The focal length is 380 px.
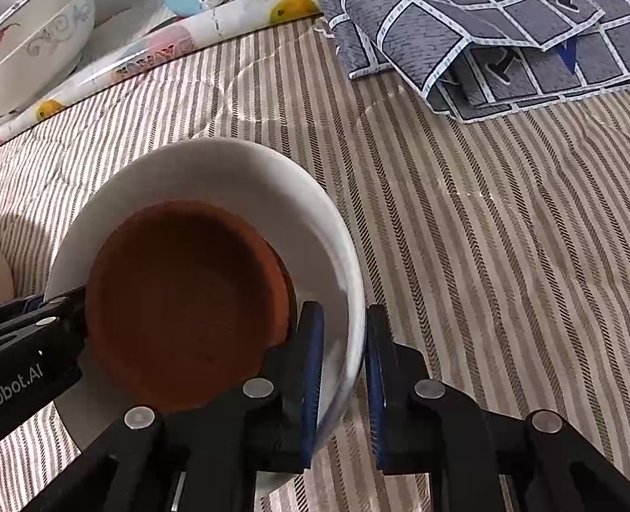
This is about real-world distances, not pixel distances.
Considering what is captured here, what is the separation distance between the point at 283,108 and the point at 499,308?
17.0cm

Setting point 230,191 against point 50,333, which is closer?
point 50,333

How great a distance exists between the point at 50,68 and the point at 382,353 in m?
0.387

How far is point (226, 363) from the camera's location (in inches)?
4.76

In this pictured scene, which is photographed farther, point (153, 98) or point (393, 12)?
point (153, 98)

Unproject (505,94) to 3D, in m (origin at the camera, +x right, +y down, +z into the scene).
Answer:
(0.109, -0.091, 0.186)

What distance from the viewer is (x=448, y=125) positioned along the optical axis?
0.195 metres

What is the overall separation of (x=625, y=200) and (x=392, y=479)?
0.596 feet

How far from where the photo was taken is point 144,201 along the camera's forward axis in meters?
0.136

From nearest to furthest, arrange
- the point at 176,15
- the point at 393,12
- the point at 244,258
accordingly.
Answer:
1. the point at 244,258
2. the point at 393,12
3. the point at 176,15

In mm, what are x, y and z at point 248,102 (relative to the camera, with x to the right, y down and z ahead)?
(-45, -100, 235)

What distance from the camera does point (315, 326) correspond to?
0.105 metres

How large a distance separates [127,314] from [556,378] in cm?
16.9

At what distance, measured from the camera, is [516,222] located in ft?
0.545

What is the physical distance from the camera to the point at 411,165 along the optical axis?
189 mm

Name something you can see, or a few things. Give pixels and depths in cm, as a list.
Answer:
- white bowl (224, 173): 13.1 cm
- smaller brown bowl (187, 310): 12.5 cm

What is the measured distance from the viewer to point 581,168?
0.168 meters

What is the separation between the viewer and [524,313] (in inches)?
5.85
